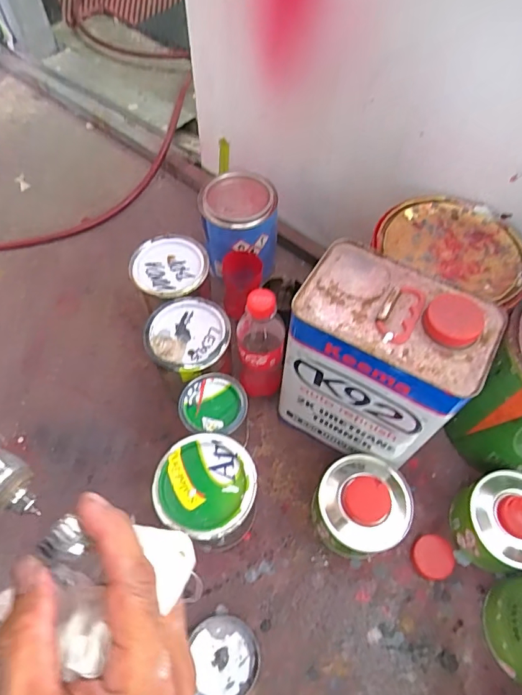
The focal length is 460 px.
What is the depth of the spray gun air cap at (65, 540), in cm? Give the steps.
Edge pixels: (76, 517), (39, 558)
True size ≈ 2.7 cm
Size in the image = √((76 − 39)² + (558 − 517)²) = 55 px
Distance from the camera = focal length × true size ÷ size in the image = 460 × 2.7 ÷ 55 = 22.6 cm
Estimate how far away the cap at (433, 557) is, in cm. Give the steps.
Edge pixels: (433, 534), (433, 581)
True size ≈ 5.4 cm
Size in the image = 581 − 534 = 47 px
Distance from the camera = focal length × true size ÷ size in the image = 460 × 5.4 ÷ 47 = 52.9 cm
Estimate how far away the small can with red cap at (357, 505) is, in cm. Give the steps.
Edge pixels: (362, 453), (362, 558)
True size ≈ 11.8 cm
Size in the image = 558 − 453 = 105 px
Distance from the camera = focal length × true size ÷ size in the image = 460 × 11.8 ÷ 105 = 51.7 cm
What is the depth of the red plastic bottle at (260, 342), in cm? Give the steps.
Edge pixels: (260, 288), (260, 397)
True size ≈ 13.1 cm
Size in the image = 397 − 288 = 109 px
Distance from the camera = focal length × true size ÷ size in the image = 460 × 13.1 ÷ 109 = 55.3 cm
